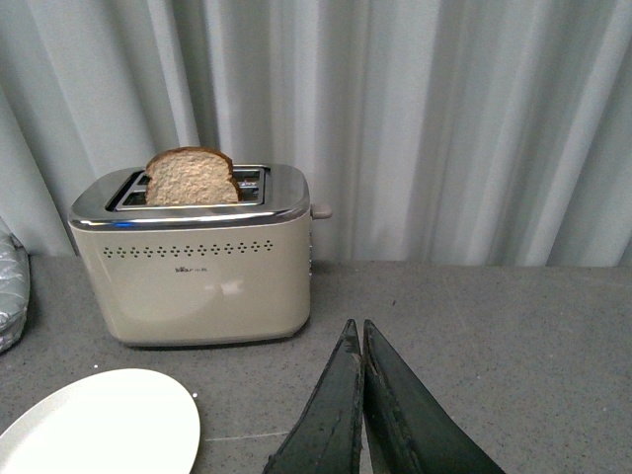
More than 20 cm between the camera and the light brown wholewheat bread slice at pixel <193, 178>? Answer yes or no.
yes
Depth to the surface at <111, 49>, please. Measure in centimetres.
Close to 49.8 cm.
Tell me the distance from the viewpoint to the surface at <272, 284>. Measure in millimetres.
Depth: 432 mm.
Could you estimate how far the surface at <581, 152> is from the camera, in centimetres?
Approximately 54.9 cm.
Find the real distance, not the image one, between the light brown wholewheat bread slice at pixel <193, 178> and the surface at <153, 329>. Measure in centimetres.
About 18.0 cm.
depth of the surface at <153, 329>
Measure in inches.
Roughly 17.7 in.
